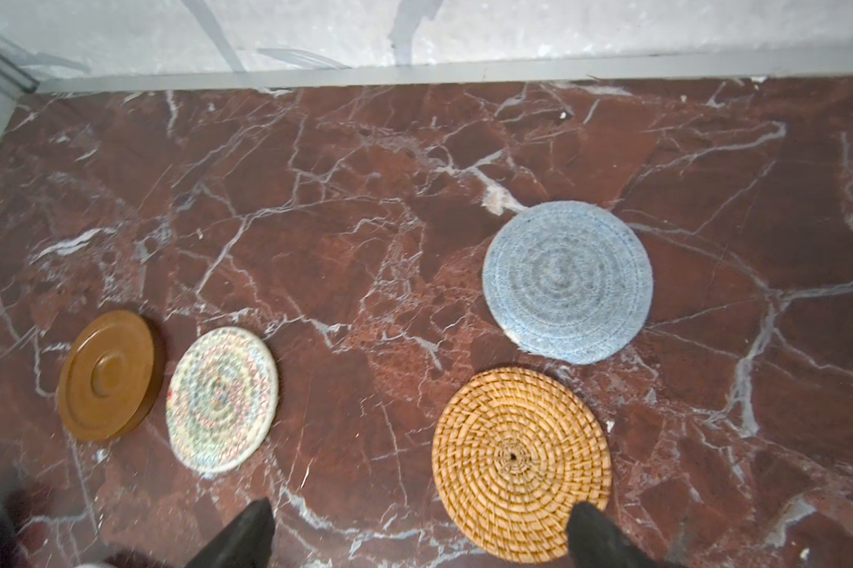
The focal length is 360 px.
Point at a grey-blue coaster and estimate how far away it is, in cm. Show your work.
Pixel: (568, 281)
Opposite edges: (548, 358), (588, 203)
Size in the image = sqrt((588 - 548)^2 + (358 - 203)^2) = 160 px
Actual size: about 10.6 cm
Distance from the camera = focal length * actual size / size in the image = 360 * 10.6 / 160 = 23.9 cm
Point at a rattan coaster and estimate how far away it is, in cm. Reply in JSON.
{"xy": [521, 462], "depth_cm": 22.2}
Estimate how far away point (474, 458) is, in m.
0.23
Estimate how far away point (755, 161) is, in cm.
23.3
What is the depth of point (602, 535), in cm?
7.8
